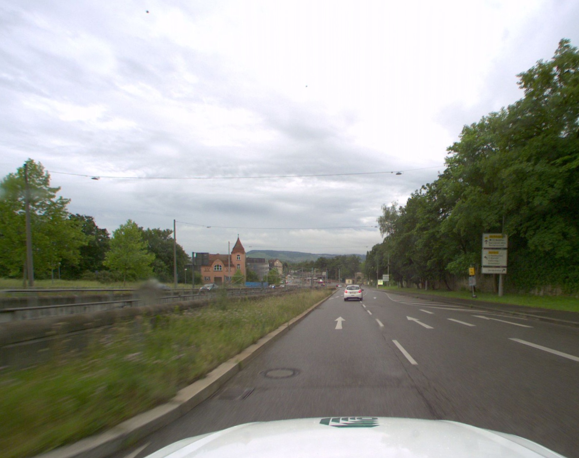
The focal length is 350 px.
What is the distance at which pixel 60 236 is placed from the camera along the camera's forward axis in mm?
39589

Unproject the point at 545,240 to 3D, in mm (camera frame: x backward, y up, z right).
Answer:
(-20709, -566, 16488)

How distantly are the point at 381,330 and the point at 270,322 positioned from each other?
138 inches

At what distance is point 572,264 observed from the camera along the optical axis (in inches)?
817

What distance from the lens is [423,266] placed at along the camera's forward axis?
1858 inches

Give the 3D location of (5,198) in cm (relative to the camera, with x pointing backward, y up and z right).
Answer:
(-3709, 225, -2500)

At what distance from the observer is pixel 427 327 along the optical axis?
36.6ft

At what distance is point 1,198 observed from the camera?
3753cm

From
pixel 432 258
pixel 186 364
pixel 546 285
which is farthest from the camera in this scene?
pixel 432 258

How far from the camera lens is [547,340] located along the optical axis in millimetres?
7796

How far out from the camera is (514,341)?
7941mm

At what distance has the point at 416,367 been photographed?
18.8 ft

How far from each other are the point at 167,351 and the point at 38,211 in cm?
4143

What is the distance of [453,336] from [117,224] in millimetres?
53766

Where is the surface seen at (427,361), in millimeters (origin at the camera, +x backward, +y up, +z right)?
(-6108, -2452, 2618)

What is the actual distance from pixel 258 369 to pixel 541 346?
6.44 m

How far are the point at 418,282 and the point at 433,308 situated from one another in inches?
1700

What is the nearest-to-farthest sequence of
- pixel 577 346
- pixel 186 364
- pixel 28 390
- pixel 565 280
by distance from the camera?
pixel 28 390 < pixel 186 364 < pixel 577 346 < pixel 565 280

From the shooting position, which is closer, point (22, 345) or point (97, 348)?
point (22, 345)

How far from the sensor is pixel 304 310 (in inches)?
724

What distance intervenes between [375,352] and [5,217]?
40.7 meters

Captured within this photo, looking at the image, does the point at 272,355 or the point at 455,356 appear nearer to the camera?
the point at 455,356
